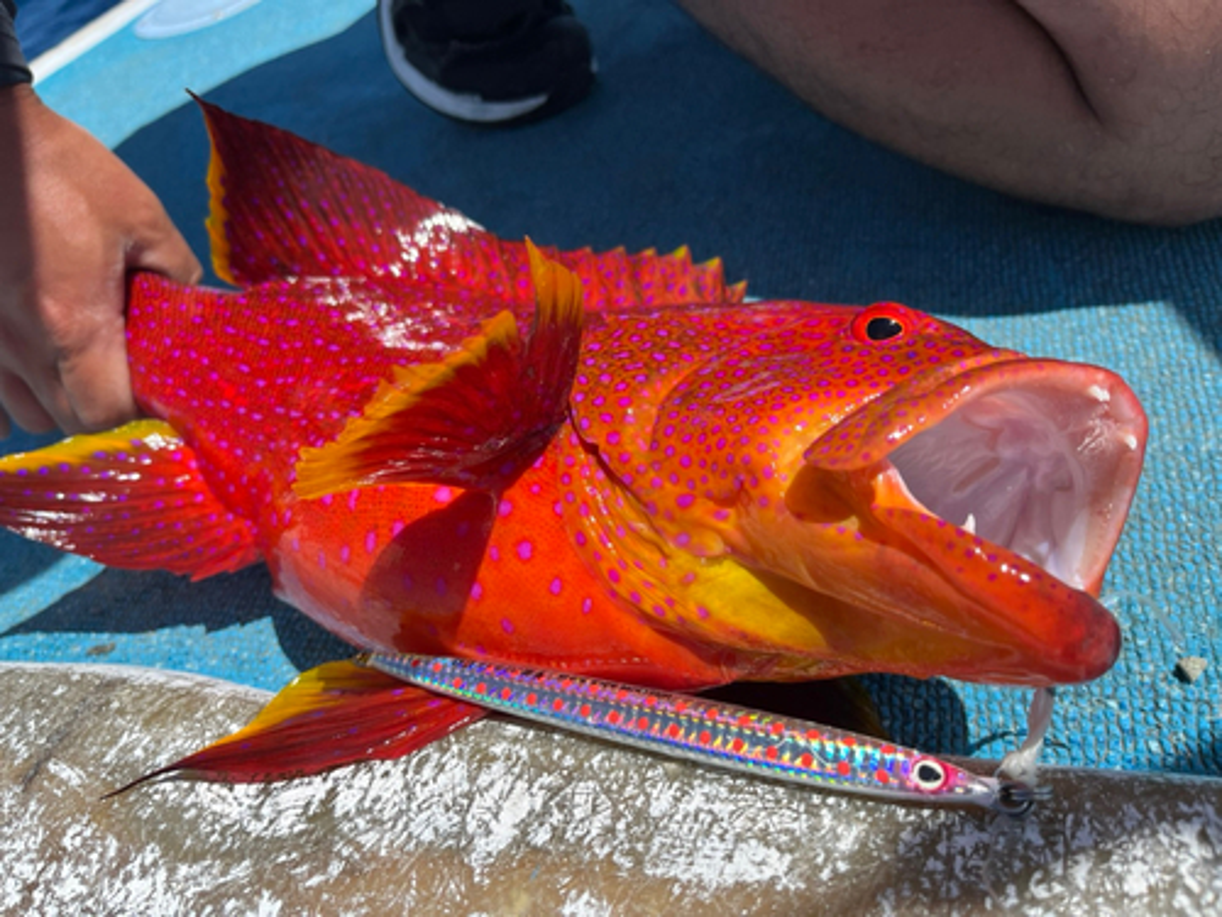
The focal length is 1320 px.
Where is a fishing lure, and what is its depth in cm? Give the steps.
Pixel: (709, 732)
Edges: (362, 659), (1032, 800)
Span in pixels = sqrt((1032 - 362)^2 + (800 - 659)^2) = 685 px
True span: about 18.5 cm
Depth = focal length * true span / span in pixels = 1320 * 18.5 / 685 = 35.6 cm
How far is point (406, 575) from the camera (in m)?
0.42
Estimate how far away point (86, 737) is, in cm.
43.0
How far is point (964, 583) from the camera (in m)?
0.30
